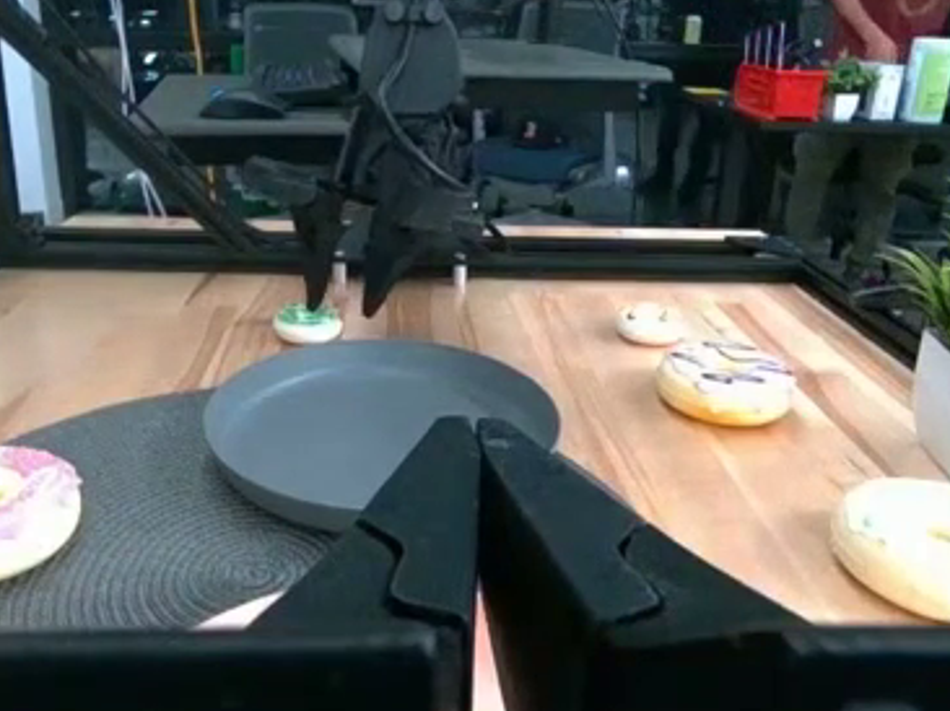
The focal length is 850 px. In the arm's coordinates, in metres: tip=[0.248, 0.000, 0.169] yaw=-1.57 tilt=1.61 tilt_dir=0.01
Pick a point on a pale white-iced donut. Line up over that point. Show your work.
Pale white-iced donut: at (725, 382)
Spot straight below the gripper: below the picture
Gap right in the picture ≈ 0.185 m
Gap up in the picture ≈ 0.371 m
Picture right, in the arm's axes = (cos(yaw), sin(yaw)) = (cos(-1.57), sin(-1.57)) = (0.001, -1.000)
Picture up, in the arm's axes = (-sin(yaw), cos(yaw)) = (1.000, 0.001)
Move = gap right * picture right + gap up * picture up = 0.185 * (0.001, -1.000) + 0.371 * (1.000, 0.001) = (0.371, -0.185) m
Goal = tip + move = (0.248, 0.000) + (0.371, -0.185) = (0.619, -0.185) m
Distance to move = sqrt(0.371^2 + (-0.185)^2) = 0.415 m
Already lined up (within 0.02 m)? 0.415 >= 0.02, so no
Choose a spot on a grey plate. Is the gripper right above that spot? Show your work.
Grey plate: at (320, 416)
Spot straight below the gripper: below the picture
Gap right in the picture ≈ -0.057 m
Gap up in the picture ≈ 0.350 m
Picture right, in the arm's axes = (cos(yaw), sin(yaw)) = (cos(-1.57), sin(-1.57)) = (0.001, -1.000)
Picture up, in the arm's axes = (-sin(yaw), cos(yaw)) = (1.000, 0.001)
Move = gap right * picture right + gap up * picture up = -0.057 * (0.001, -1.000) + 0.350 * (1.000, 0.001) = (0.350, 0.057) m
Goal = tip + move = (0.248, 0.000) + (0.350, 0.057) = (0.598, 0.057) m
Distance to move = sqrt(0.350^2 + 0.057^2) = 0.355 m
Lined up (within 0.02 m)? 0.355 >= 0.02, so no
